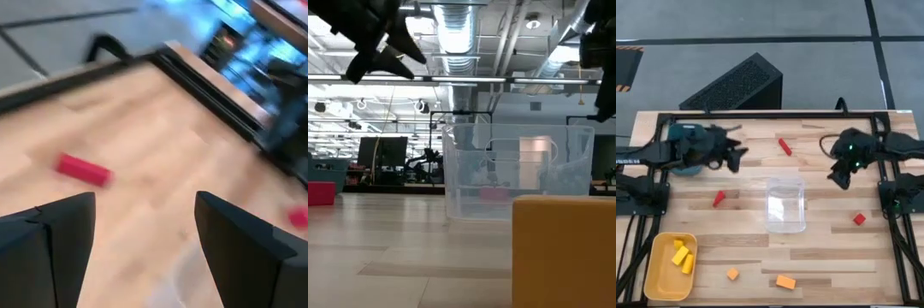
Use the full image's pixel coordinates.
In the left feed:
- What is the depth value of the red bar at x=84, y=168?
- Approximately 37 cm
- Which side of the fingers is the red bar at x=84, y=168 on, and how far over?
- Left by 6 cm
